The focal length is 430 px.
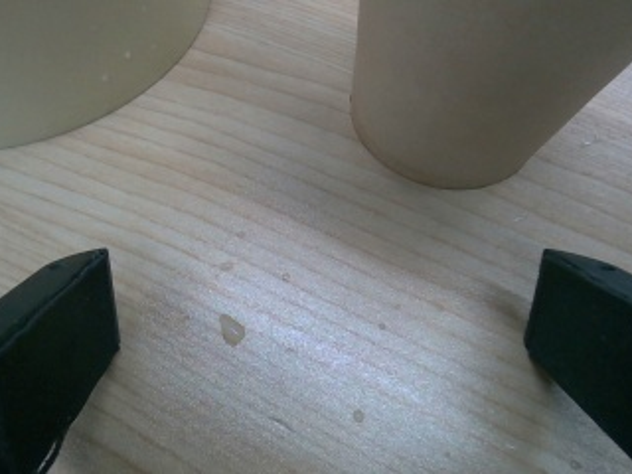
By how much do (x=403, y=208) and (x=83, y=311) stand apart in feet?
0.27

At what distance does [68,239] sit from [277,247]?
55 mm

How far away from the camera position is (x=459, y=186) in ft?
0.39

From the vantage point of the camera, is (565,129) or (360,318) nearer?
(360,318)

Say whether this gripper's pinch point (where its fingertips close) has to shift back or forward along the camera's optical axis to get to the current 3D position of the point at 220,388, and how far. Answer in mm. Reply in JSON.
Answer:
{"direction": "back", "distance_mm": 18}

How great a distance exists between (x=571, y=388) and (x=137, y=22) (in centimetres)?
13.2

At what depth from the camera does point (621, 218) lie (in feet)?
0.39

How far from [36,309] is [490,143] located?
0.313ft

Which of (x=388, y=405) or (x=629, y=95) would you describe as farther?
(x=629, y=95)

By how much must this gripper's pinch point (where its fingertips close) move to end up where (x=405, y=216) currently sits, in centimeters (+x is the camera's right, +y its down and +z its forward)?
(2.4, -1.2, 0.3)

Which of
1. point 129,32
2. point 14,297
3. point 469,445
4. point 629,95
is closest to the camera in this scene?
point 14,297

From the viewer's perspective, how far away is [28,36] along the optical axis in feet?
0.31

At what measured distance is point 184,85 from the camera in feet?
0.43

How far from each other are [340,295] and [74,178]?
8.1 cm

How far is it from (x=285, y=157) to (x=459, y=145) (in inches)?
1.83

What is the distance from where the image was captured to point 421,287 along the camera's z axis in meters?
0.11

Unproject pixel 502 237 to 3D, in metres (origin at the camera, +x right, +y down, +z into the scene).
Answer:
(0.048, 0.000, 0.115)

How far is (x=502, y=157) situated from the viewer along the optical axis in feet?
0.35

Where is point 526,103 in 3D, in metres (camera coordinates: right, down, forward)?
(0.041, -0.026, 0.087)

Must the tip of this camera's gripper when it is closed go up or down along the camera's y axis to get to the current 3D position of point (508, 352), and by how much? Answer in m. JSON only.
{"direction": "down", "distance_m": 0.020}

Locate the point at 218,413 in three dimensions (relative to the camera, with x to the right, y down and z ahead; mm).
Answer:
(-21, 39, 92)

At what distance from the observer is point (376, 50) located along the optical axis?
0.309ft

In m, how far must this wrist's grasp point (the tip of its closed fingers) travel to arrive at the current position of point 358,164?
0.03

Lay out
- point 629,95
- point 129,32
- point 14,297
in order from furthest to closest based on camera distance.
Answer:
point 629,95 → point 129,32 → point 14,297

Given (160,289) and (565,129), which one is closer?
(160,289)

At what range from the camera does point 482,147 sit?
10.2 cm

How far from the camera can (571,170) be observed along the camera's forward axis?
12.5cm
